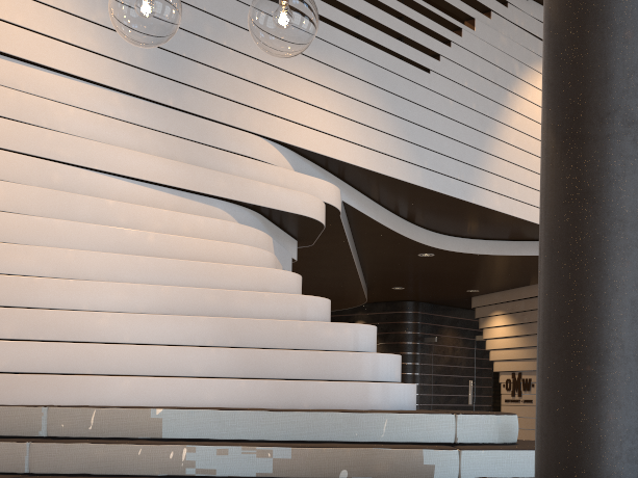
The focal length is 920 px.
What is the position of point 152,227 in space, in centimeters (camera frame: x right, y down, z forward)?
(-105, -7, 583)

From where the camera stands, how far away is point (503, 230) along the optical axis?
412 inches

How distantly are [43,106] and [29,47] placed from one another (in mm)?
330

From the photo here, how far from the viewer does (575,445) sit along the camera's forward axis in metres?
2.87

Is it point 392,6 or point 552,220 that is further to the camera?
point 392,6

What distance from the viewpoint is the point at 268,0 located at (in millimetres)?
2224

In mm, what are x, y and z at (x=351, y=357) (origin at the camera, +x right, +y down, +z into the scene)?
(192, 702, 5412)

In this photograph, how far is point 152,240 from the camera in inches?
224

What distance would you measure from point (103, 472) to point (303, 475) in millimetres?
1019

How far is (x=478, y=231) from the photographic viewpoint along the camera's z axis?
415 inches

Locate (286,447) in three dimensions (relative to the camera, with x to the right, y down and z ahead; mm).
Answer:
(-164, 1060, 4600)

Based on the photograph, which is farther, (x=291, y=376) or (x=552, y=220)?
(x=291, y=376)

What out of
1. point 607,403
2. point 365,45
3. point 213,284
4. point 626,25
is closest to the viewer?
point 607,403

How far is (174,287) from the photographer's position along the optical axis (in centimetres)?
537

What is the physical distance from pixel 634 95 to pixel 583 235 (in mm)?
466

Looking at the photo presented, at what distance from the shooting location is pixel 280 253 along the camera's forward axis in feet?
23.5

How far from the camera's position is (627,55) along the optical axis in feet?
10.0

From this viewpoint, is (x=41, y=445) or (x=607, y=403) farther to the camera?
(x=41, y=445)

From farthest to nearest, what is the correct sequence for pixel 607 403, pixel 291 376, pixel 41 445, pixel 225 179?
1. pixel 225 179
2. pixel 291 376
3. pixel 41 445
4. pixel 607 403

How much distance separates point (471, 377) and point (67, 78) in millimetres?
11023

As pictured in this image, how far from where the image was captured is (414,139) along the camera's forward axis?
8.39 meters

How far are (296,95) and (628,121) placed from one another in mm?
4424

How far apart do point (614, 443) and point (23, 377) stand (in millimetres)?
3204
